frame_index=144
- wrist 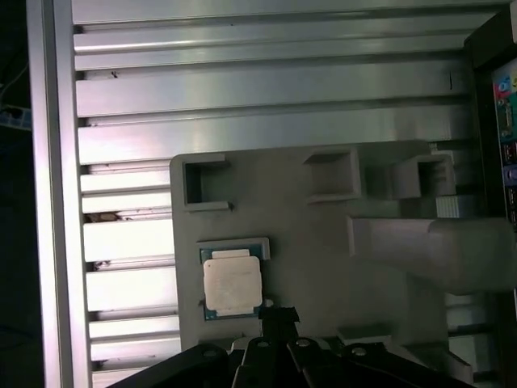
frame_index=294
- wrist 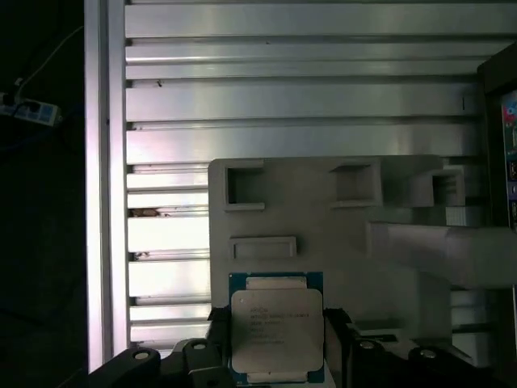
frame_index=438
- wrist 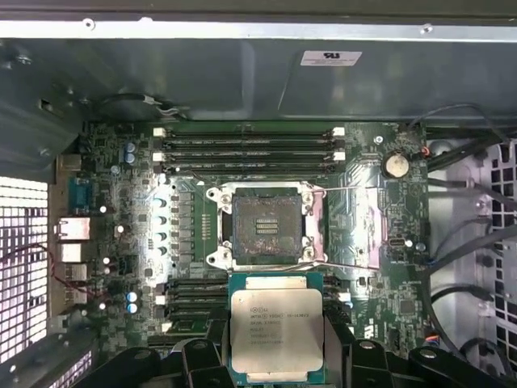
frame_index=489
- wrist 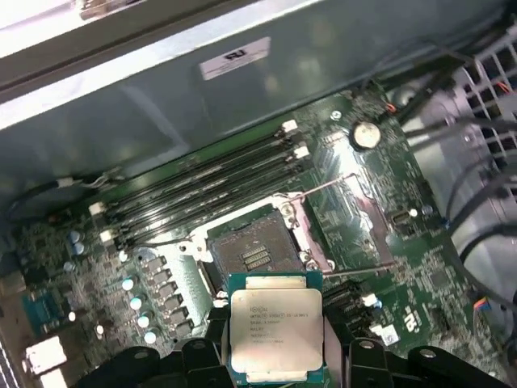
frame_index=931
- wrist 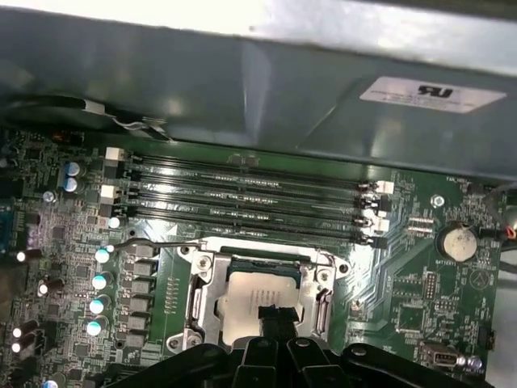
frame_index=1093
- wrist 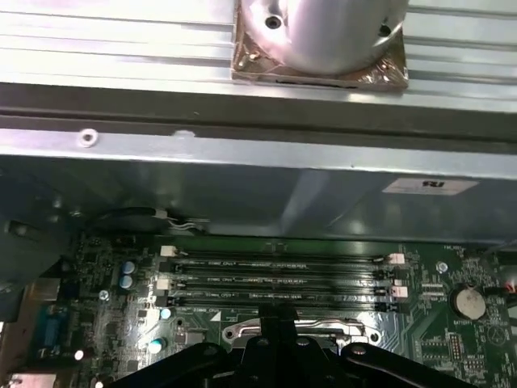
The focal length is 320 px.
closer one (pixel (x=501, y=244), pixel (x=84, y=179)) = pixel (x=84, y=179)
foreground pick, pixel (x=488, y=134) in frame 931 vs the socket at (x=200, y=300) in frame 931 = pixel (x=488, y=134) in frame 931
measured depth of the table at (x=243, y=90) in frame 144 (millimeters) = 267
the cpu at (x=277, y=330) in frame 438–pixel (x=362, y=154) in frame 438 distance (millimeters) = 190
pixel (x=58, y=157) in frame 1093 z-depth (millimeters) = 77
